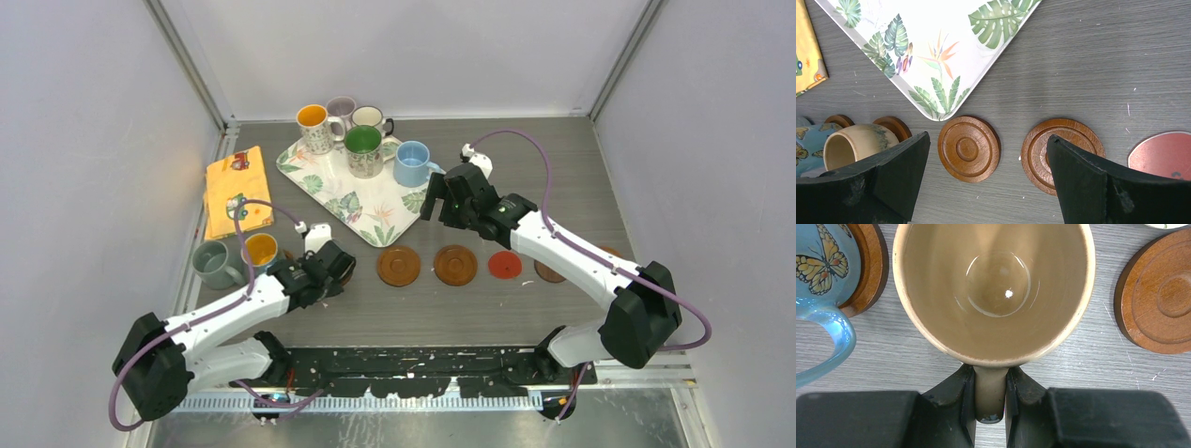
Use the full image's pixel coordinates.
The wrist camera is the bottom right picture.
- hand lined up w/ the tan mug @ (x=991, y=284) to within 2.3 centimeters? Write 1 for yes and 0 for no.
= 0
